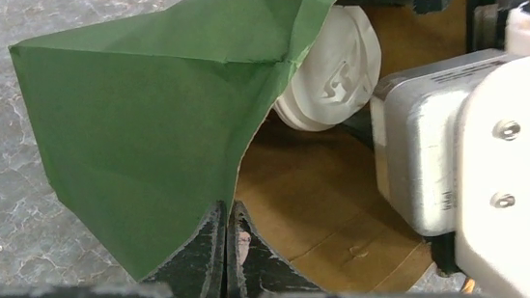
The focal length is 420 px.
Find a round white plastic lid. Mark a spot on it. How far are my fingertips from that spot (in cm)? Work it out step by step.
Where the fingertips would meet: at (227, 210), depth ≈ 14.9 cm
Round white plastic lid: at (332, 84), depth ≈ 26.4 cm
Forward = object depth − fingertip depth = 26.4 − 14.9 = 11.5 cm
Right of the fingertips ≈ 6.5 cm
Down from the fingertips ≈ -6.6 cm
Distance = √(forward² + right² + down²) = √(11.5² + 6.5² + (-6.6)²) = 14.8 cm
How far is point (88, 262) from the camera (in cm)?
33.1
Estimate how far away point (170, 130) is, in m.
0.149
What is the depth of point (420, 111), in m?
0.099
